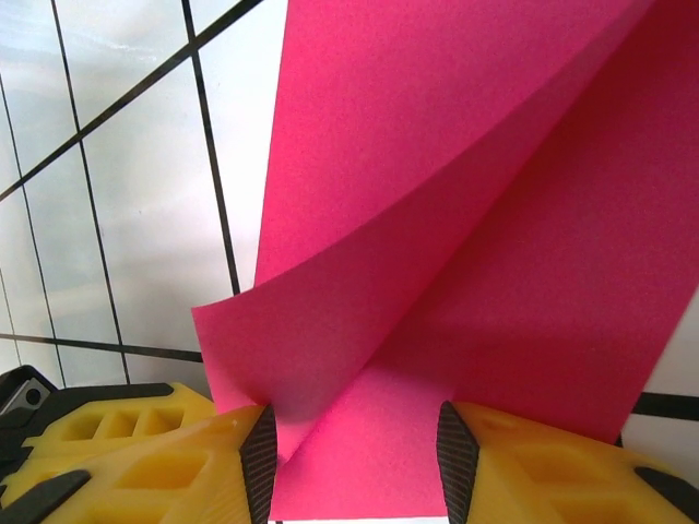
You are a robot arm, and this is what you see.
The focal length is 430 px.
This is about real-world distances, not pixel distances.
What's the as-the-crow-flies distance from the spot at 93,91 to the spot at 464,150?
About 6.7 inches.
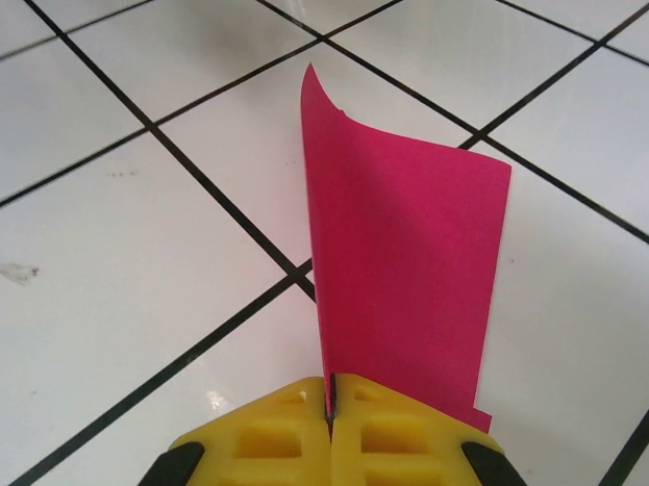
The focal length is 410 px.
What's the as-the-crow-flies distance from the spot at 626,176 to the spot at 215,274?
About 6.3 inches.
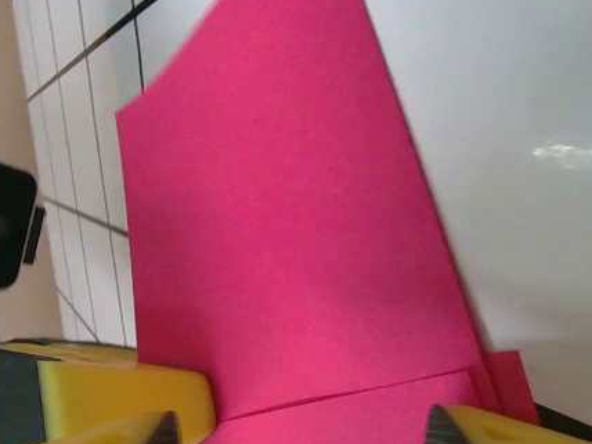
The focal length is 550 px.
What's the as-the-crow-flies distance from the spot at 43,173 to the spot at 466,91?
About 21.1 inches.
